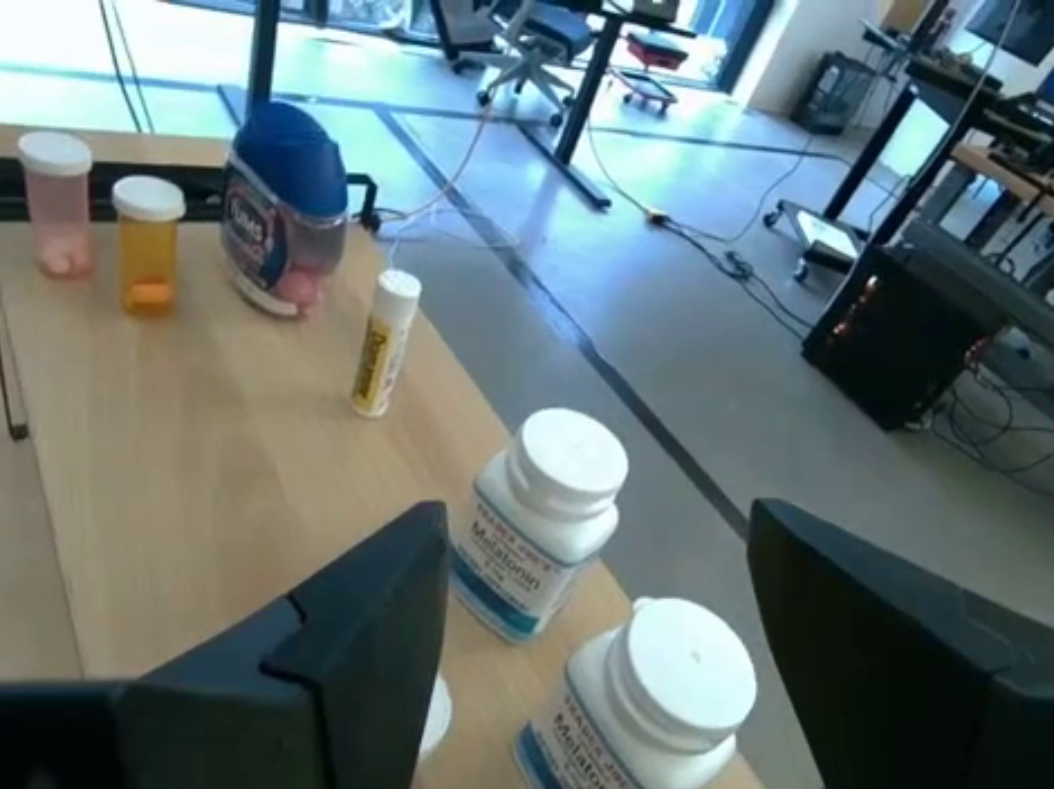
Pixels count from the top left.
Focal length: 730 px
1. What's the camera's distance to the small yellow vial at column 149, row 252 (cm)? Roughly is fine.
32 cm.
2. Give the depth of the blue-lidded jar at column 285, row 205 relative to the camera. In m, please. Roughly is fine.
Maybe 0.32 m.
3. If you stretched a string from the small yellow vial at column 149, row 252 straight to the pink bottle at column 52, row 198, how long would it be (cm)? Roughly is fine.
~4 cm
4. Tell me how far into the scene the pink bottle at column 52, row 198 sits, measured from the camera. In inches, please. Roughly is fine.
It's 12 in away.
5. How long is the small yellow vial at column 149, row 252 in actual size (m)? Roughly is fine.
Approximately 0.06 m.
